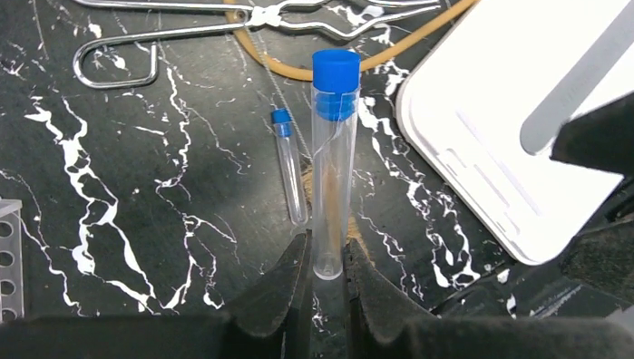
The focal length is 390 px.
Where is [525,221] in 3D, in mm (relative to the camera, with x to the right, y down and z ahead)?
(179, 36, 326)

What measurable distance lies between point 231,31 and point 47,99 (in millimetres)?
120

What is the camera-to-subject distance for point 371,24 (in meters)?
0.28

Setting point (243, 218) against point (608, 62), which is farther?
point (608, 62)

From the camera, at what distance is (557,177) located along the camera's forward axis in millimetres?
325

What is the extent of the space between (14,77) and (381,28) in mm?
237

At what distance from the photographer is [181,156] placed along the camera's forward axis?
0.882ft

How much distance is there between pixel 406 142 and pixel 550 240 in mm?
163

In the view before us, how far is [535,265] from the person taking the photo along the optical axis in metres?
0.36

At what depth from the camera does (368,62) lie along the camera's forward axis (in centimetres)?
28.5

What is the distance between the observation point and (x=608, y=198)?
0.36 m

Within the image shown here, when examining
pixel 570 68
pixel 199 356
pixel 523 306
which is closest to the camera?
pixel 199 356

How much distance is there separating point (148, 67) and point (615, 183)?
395 millimetres

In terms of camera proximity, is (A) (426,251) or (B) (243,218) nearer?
(B) (243,218)

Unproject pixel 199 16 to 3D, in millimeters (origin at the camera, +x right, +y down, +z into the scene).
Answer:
(-75, -104, 258)

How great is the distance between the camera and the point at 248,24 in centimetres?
26.1

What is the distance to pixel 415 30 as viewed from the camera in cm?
29.2

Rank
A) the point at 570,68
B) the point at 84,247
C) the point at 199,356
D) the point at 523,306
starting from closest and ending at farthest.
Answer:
the point at 199,356 < the point at 84,247 < the point at 570,68 < the point at 523,306

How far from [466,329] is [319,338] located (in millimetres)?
305

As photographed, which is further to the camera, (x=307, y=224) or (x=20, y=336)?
(x=307, y=224)

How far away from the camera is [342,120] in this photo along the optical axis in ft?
0.35

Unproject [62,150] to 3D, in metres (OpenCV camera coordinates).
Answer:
(-0.159, -0.018, 0.251)

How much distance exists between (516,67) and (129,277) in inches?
12.81
